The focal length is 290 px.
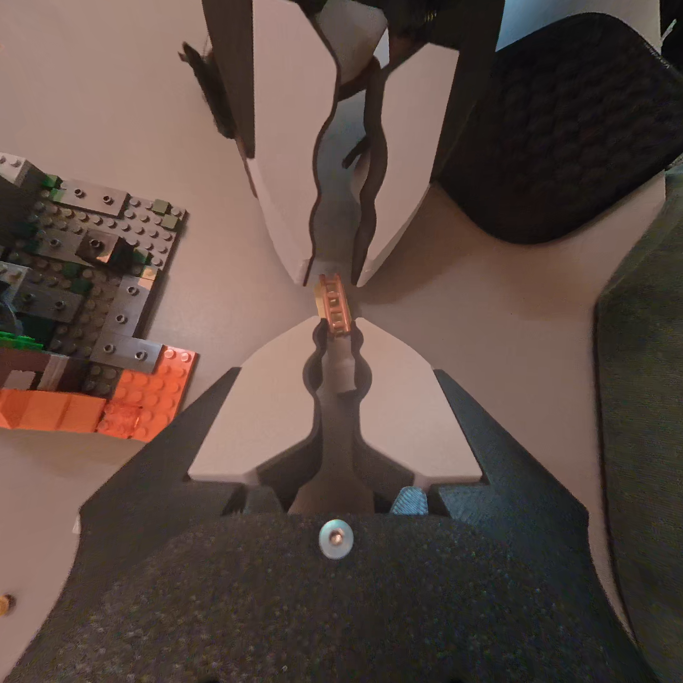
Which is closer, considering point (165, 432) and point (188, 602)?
point (188, 602)

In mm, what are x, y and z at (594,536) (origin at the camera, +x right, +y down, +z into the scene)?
(131, 101, 148)

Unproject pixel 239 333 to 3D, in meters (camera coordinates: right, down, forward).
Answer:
(-0.057, -0.004, 0.160)

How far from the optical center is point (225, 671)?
3.6 centimetres

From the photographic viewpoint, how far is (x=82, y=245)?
5.69 inches

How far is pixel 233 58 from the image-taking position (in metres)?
0.086

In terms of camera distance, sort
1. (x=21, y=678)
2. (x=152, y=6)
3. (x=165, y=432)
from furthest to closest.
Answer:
(x=152, y=6), (x=165, y=432), (x=21, y=678)

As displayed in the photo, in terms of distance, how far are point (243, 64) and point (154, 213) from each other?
0.112 m

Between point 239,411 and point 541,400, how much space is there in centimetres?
16.4

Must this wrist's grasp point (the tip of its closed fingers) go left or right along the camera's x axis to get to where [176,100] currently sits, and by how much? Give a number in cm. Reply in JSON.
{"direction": "left", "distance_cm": 10.7}

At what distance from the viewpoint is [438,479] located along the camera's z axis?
6.3cm

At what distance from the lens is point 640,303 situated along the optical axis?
142 mm

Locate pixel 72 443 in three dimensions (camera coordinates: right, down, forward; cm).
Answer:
(-13.4, 5.1, 14.3)

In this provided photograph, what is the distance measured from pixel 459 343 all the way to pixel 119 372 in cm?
18.5

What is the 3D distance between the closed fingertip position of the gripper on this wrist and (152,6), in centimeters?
26.8

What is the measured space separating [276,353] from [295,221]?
0.055m

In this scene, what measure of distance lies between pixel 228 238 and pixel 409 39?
0.404ft

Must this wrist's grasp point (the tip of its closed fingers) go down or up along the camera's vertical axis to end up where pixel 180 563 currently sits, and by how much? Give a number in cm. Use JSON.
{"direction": "down", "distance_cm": 4.4}

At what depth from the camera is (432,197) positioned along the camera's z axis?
185mm

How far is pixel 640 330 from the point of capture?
5.53 inches

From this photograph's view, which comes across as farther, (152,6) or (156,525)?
(152,6)

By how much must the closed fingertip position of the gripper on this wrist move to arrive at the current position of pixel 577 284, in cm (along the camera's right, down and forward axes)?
(14.8, -2.6, 3.4)

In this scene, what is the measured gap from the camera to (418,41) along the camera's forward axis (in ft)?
0.324

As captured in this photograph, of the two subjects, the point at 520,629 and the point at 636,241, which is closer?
the point at 520,629

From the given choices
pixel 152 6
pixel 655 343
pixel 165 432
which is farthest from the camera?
pixel 152 6

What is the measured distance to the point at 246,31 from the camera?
8.4 centimetres

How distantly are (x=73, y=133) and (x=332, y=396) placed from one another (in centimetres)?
22.8
